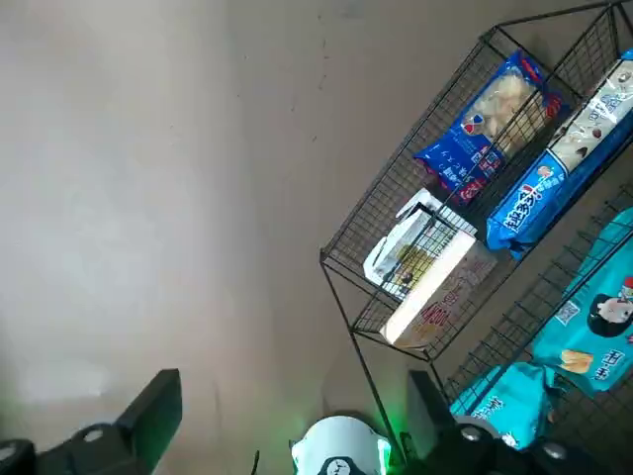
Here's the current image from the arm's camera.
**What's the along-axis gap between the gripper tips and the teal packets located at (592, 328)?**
It's 8.6 centimetres.

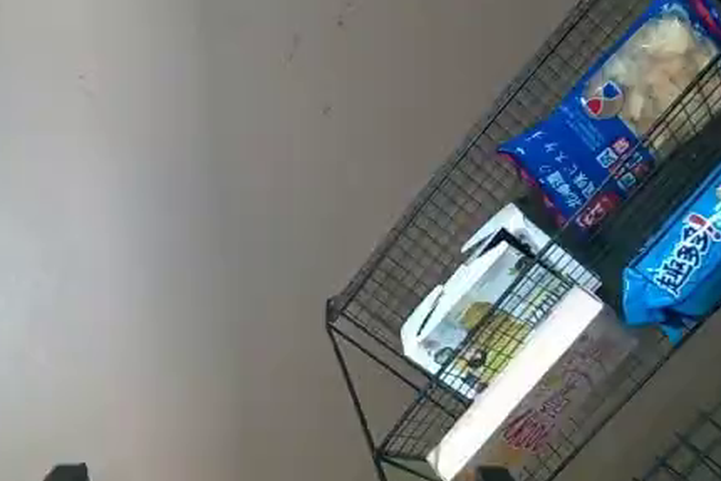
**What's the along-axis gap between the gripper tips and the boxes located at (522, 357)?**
It's 25.5 centimetres.

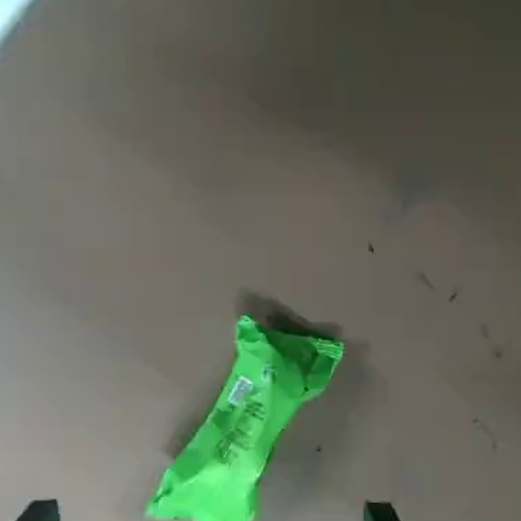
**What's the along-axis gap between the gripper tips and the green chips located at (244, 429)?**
It's 13.0 centimetres.

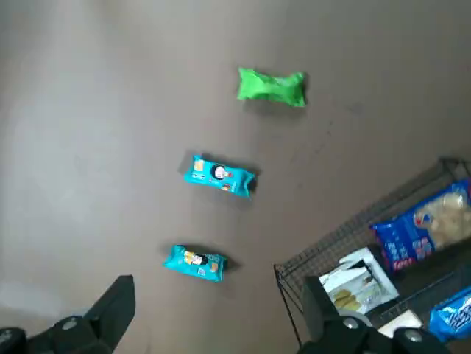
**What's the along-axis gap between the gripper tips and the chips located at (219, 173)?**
It's 39.2 centimetres.

